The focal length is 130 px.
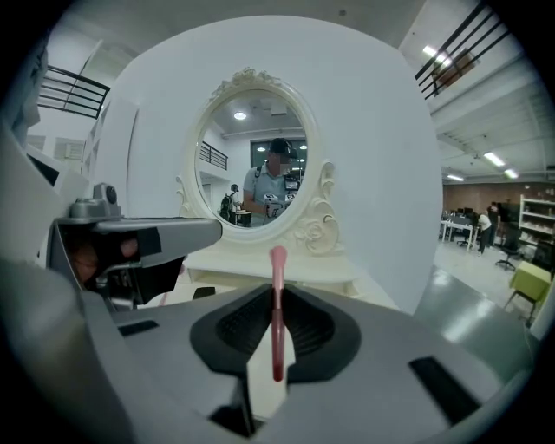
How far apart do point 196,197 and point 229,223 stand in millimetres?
167

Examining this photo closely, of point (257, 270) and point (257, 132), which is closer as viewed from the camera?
point (257, 270)

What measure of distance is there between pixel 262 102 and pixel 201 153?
0.33m

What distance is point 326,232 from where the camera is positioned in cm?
41.5

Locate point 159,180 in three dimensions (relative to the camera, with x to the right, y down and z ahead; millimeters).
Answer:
(-631, -211, 545)

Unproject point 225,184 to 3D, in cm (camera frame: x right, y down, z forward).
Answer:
(-20.1, -14.1, 48.6)

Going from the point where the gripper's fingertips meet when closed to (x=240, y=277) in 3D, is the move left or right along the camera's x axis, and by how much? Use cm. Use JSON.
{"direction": "left", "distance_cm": 12.9}

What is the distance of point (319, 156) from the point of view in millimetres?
378

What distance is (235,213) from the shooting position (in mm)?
491

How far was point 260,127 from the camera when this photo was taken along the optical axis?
17.38 inches

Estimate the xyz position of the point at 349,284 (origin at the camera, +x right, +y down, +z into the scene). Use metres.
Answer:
(0.203, 0.181, 0.321)

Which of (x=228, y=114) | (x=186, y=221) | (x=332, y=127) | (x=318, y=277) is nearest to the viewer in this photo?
(x=186, y=221)

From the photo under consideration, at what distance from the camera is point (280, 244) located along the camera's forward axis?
445 millimetres

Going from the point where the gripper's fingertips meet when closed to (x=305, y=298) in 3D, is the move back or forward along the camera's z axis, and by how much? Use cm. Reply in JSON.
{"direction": "back", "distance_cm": 2.9}

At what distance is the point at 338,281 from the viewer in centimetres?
30.1

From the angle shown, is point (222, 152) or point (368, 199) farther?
point (222, 152)

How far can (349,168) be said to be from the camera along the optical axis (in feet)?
1.28

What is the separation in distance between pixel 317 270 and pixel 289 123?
1.672ft

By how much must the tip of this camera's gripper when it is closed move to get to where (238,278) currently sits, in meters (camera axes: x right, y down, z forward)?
(-0.139, 0.168, 0.350)

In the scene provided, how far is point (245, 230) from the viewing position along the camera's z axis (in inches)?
17.86

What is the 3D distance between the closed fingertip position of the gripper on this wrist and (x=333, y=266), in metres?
0.33

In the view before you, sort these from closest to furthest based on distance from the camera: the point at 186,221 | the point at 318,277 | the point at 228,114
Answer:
the point at 186,221 → the point at 318,277 → the point at 228,114

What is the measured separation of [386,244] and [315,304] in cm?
51.9

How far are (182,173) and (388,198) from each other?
803 mm

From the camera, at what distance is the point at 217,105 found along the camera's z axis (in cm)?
41.0

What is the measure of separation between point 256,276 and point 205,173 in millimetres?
444

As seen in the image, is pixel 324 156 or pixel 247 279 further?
pixel 247 279
